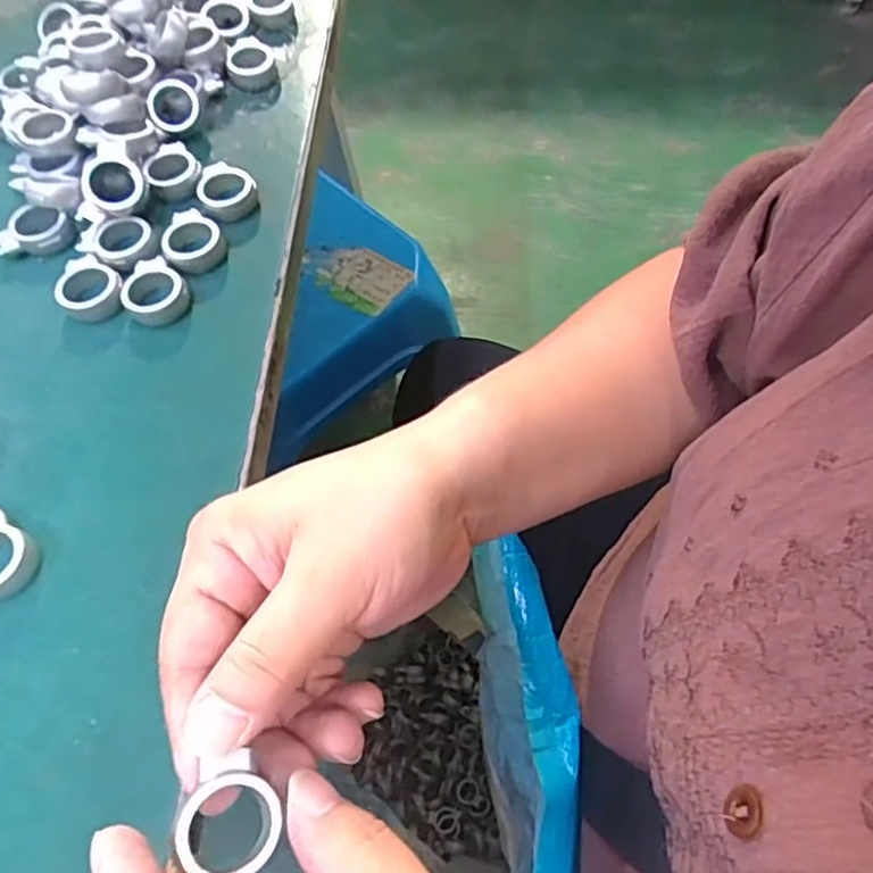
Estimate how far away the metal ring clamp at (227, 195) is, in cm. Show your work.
Edges: (195, 191), (258, 191)
Actual span ≈ 3.0 cm
Span in the image = 258 − 195 = 63 px
Focal length ≈ 700 px
Depth = focal length × actual span / span in the image = 700 × 3.0 / 63 = 33.3 cm
